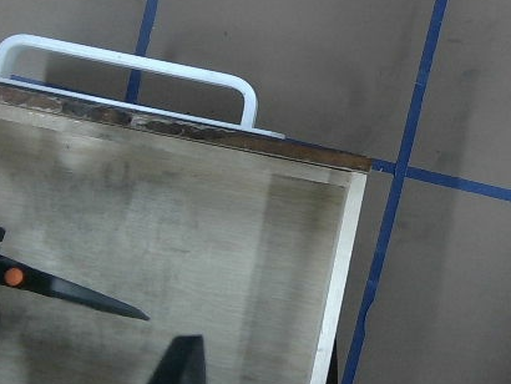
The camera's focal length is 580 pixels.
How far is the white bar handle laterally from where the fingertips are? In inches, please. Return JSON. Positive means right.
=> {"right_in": -8.4}
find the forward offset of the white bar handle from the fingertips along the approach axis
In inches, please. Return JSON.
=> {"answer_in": 8.1}
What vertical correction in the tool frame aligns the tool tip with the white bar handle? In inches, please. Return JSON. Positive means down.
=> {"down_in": -3.6}
